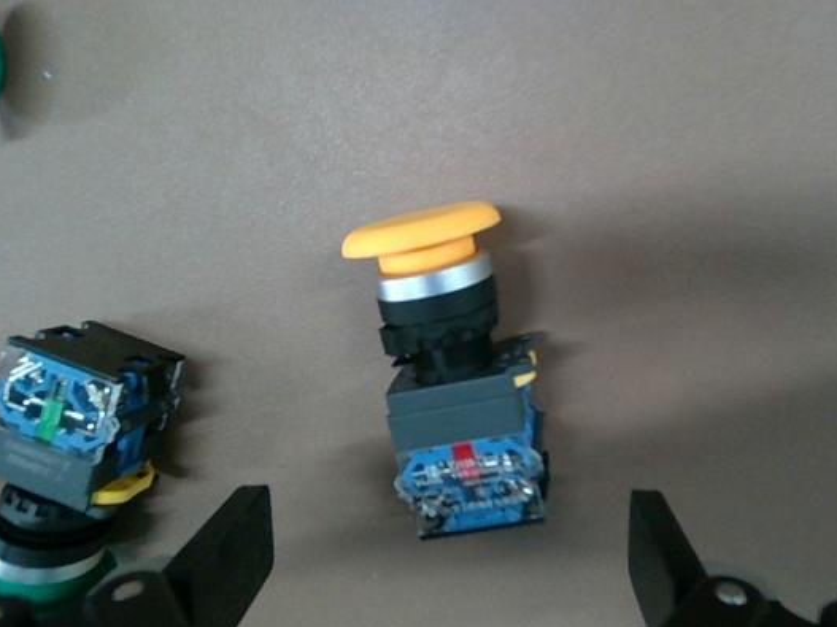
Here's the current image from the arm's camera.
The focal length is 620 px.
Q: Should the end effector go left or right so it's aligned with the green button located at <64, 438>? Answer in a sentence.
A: The lateral correction needed for the green button located at <64, 438> is to the left.
